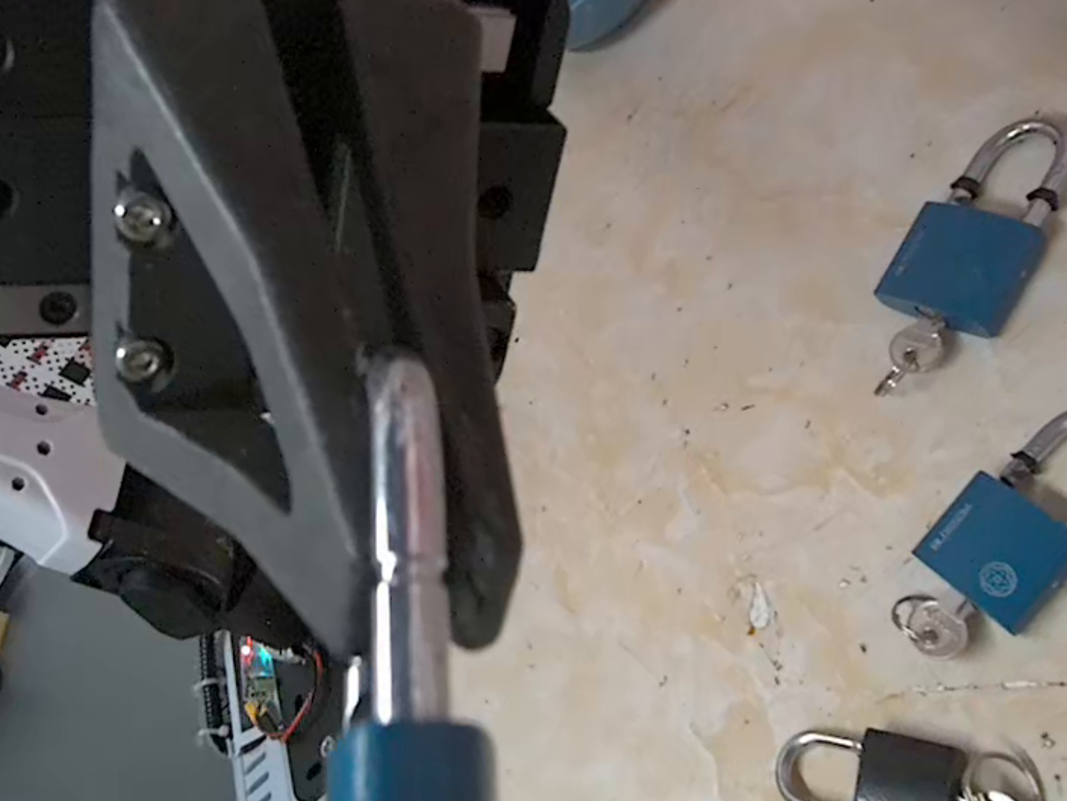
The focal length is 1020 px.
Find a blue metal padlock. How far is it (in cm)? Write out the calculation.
Pixel: (964, 265)
Edges: (895, 385), (1047, 115)
Size in the image = √((1047 − 895)² + (385 − 115)²) = 310 px
Physical size ≈ 11.2 cm
Distance from the camera = focal length × physical size ÷ size in the image = 1020 × 11.2 ÷ 310 = 36.9 cm
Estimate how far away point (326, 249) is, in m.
0.109
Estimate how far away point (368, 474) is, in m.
0.095
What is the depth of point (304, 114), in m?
0.143
